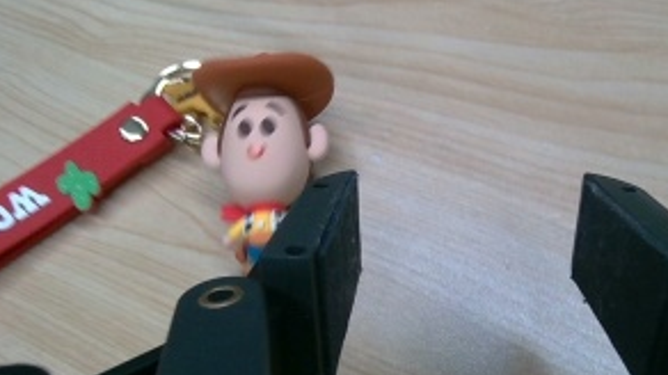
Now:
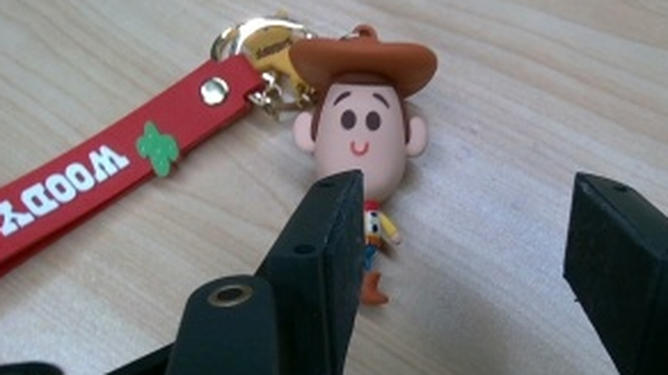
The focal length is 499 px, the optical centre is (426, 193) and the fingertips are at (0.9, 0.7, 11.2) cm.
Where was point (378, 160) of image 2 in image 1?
[275, 162]
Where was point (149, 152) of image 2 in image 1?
[70, 188]
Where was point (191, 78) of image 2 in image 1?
[110, 120]
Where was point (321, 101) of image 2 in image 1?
[225, 121]
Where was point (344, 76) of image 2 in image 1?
[241, 92]
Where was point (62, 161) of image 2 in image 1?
out of view
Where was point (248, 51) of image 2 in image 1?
[168, 96]
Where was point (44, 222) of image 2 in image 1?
out of view
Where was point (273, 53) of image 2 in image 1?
[192, 97]
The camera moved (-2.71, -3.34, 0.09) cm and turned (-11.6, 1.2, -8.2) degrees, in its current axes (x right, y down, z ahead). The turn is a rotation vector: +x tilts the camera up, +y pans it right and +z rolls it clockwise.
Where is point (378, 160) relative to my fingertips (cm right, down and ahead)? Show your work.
Match in image 1: (275, 162)
Lens distortion: small
Without the rotation = (275, 162) rotated by (11.6, -1.2, 8.2) degrees = (271, 34)
Shift in y = 34 − 160 = -126 px
Pixels from centre = 34 − 193 = -159 px
Depth = (focal length × move down − pixels from centre × move ahead) ÷ shift = (499 × (-3.34) − (-159) × 0.09) ÷ (-126) = (-1666.66 − (-14.31)) ÷ (-126) = -1652.35 ÷ (-126) = 13.1 cm
Right of the camera = (x − centre x) × depth ÷ focal length = (378 − 426) × 13.1 ÷ 499 = -1.3 cm
Down from the camera = (y − centre y) × depth ÷ focal length = (160 − 193) × 13.1 ÷ 499 = -0.9 cm
From the fingertips = (right, down, depth) − fingertips = (-1.3, -0.9, 13.1) − (0.9, 0.7, 11.2) = (-2.2, -1.6, 1.9) cm
Would the fingertips close on that exact spot? no
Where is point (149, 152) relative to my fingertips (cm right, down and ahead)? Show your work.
Match in image 1: (70, 188)
Lens distortion: small
Without the rotation = (70, 188) rotated by (11.6, -1.2, 8.2) degrees = (54, 30)
Shift in y = 30 − 152 = -122 px
Pixels from centre = 30 − 193 = -163 px
Depth = (focal length × move down − pixels from centre × move ahead) ÷ shift = (499 × (-3.34) − (-163) × 0.09) ÷ (-122) = (-1666.66 − (-14.67)) ÷ (-122) = -1651.99 ÷ (-122) = 13.5 cm
Right of the camera = (x − centre x) × depth ÷ focal length = (149 − 426) × 13.5 ÷ 499 = -7.5 cm
Down from the camera = (y − centre y) × depth ÷ focal length = (152 − 193) × 13.5 ÷ 499 = -1.1 cm
From the fingertips = (right, down, depth) − fingertips = (-7.5, -1.1, 13.5) − (0.9, 0.7, 11.2) = (-8.4, -1.8, 2.3) cm
Would the fingertips close on that exact spot? no
